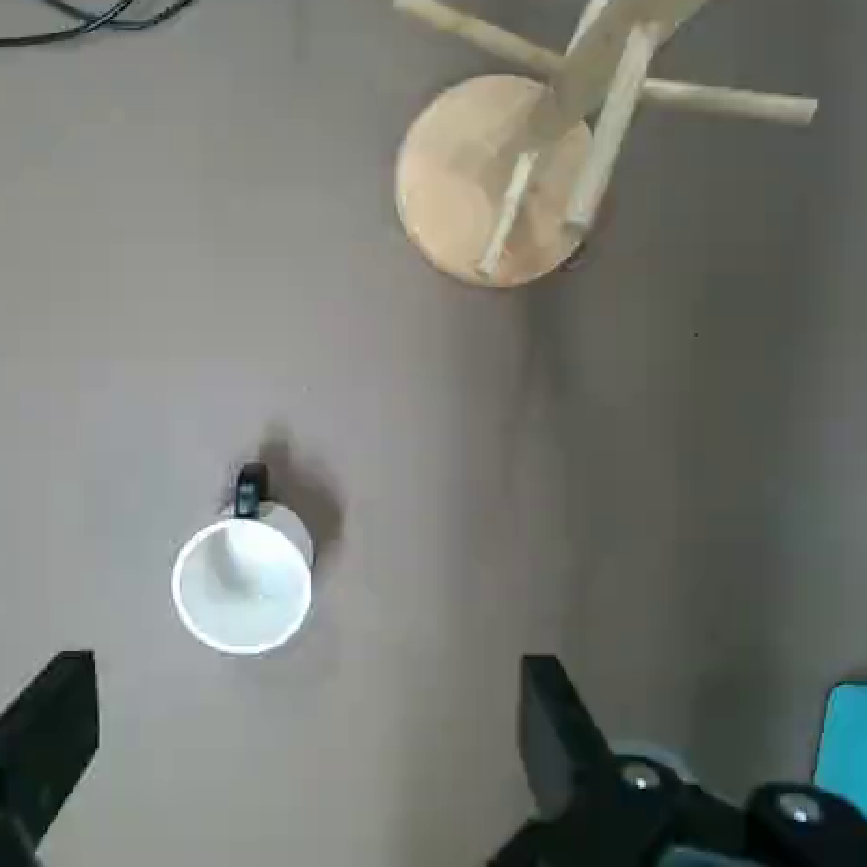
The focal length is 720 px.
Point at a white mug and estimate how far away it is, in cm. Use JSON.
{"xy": [242, 570], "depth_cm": 58.4}
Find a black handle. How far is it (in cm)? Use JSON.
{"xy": [255, 477], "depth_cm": 52.6}
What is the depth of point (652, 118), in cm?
53.2
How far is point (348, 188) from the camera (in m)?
0.543
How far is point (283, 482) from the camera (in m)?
0.575
